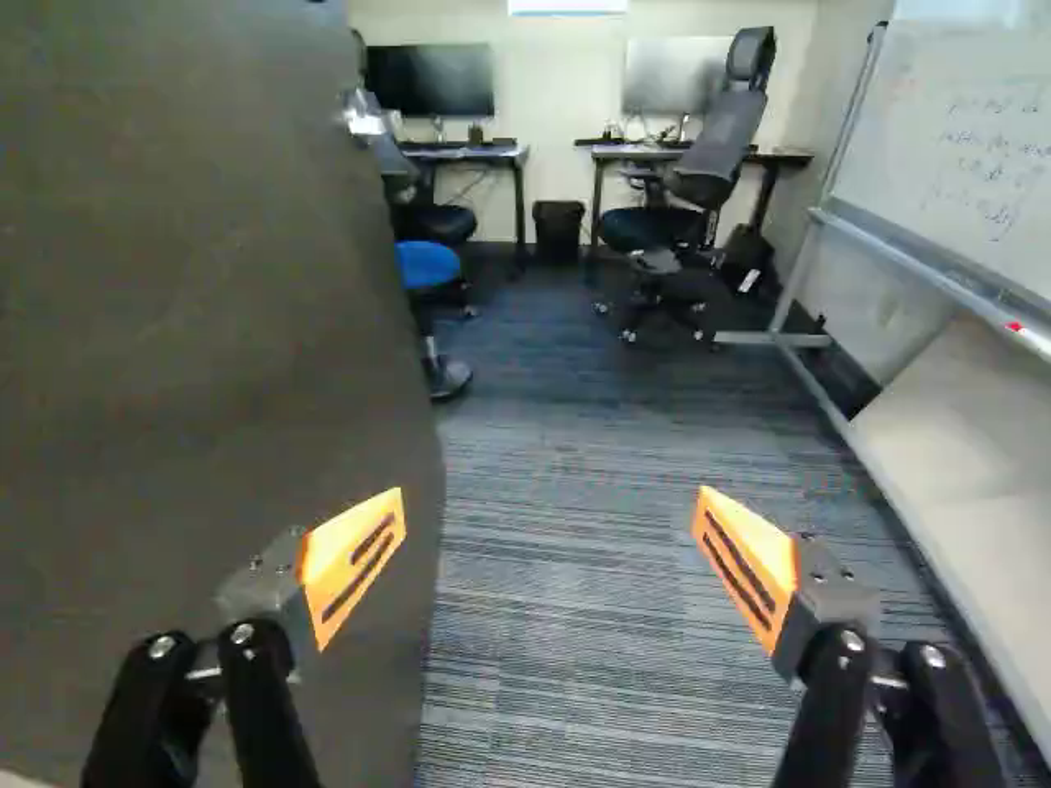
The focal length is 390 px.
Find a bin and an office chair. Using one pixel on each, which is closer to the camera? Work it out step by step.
Bin: pixel (559, 227), depth ≈ 278.9 cm
Office chair: pixel (706, 156), depth ≈ 171.1 cm
Depths: 171.1 < 278.9
Closer to the camera: office chair
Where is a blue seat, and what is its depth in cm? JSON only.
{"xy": [429, 265], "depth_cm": 130.9}
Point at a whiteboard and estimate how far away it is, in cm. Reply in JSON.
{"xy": [969, 148], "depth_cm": 90.1}
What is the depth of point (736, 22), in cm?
216.3
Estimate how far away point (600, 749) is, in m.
0.78
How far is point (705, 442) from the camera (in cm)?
144.8
